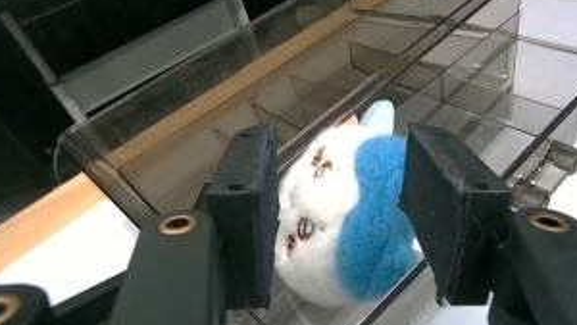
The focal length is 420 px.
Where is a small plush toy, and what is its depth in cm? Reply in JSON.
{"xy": [343, 216], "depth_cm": 13.0}
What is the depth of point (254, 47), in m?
0.266
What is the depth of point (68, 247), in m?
0.309
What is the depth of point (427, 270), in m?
0.120
